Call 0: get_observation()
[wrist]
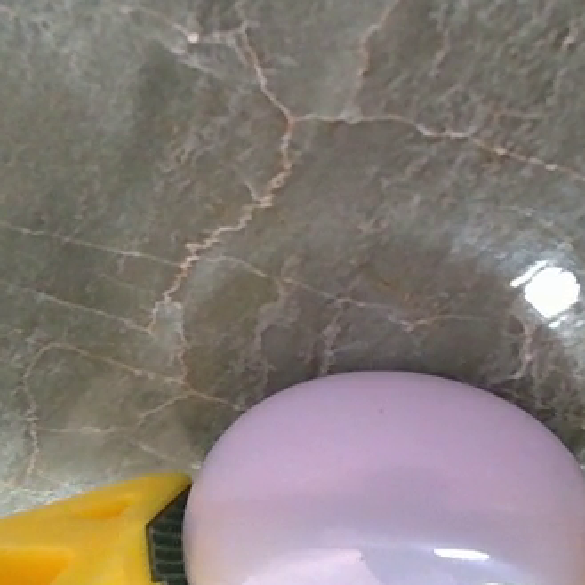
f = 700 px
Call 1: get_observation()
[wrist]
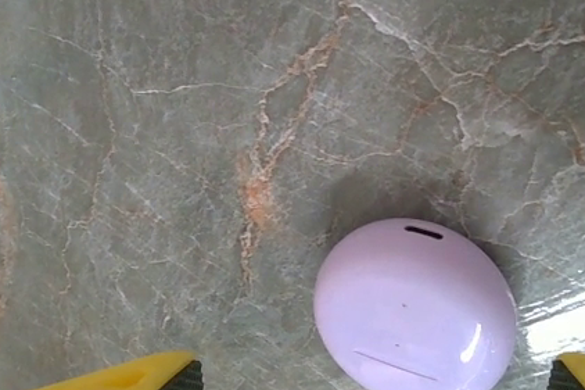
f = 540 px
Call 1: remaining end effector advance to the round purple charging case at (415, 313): 23 millimeters
